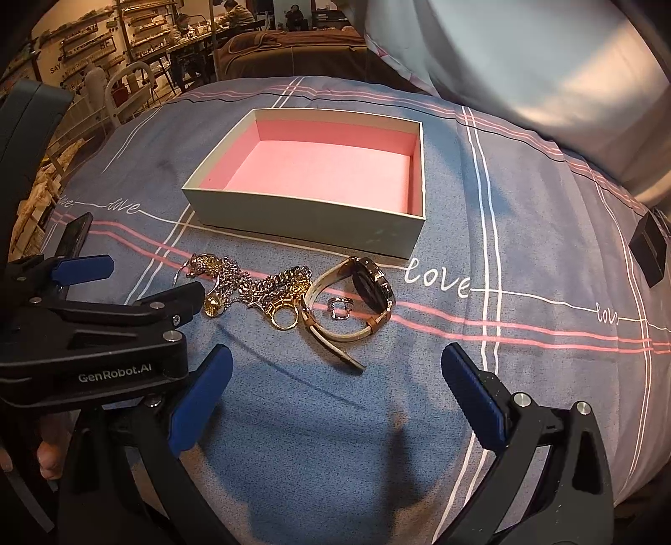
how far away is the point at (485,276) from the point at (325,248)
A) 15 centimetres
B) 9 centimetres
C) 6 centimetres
A
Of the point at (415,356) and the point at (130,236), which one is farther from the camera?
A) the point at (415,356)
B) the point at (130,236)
B
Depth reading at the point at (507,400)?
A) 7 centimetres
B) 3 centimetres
A
